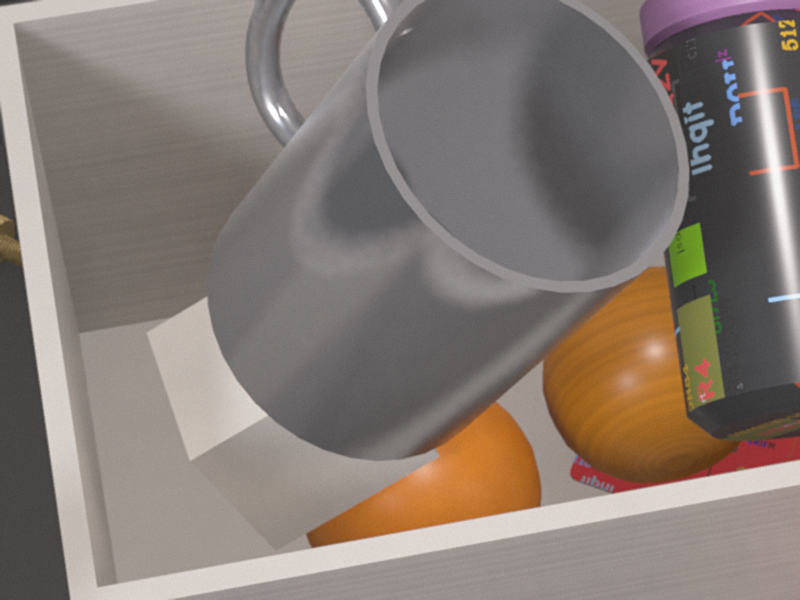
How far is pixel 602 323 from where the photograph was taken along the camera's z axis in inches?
30.64

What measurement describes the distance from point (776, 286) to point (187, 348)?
0.180 metres

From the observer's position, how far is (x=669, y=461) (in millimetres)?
784

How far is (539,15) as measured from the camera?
0.641 m

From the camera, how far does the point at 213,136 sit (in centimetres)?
78.1

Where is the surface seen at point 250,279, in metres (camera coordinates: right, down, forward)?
(-0.040, -0.005, 0.656)

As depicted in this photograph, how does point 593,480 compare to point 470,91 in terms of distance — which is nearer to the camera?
point 470,91

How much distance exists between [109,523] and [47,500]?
0.95 inches

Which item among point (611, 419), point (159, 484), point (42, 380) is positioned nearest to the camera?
point (42, 380)

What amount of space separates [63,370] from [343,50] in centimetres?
15.9

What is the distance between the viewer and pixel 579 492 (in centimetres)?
82.2

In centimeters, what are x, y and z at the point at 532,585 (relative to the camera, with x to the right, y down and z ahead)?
(3.5, 7.5, 65.0)

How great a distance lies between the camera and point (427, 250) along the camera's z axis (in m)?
0.592

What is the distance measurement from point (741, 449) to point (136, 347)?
210mm

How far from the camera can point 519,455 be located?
2.493ft

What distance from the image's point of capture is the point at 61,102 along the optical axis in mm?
752

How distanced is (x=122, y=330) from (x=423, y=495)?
0.164 meters

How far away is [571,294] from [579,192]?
80mm

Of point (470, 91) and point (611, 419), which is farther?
point (611, 419)

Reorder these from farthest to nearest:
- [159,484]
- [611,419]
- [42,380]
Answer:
[159,484]
[611,419]
[42,380]

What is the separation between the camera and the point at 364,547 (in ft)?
2.045

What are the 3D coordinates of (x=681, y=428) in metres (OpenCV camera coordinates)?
(0.088, 0.040, 0.774)
